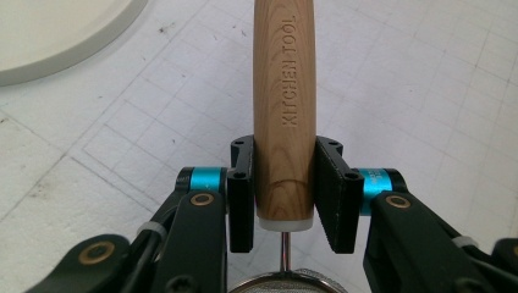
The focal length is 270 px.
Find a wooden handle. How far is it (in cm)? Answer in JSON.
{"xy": [285, 78], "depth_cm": 9.5}
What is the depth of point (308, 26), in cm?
9.7
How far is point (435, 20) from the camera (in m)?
0.210
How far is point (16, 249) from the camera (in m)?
0.136
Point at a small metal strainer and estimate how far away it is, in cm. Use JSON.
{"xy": [304, 281], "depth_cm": 8.4}
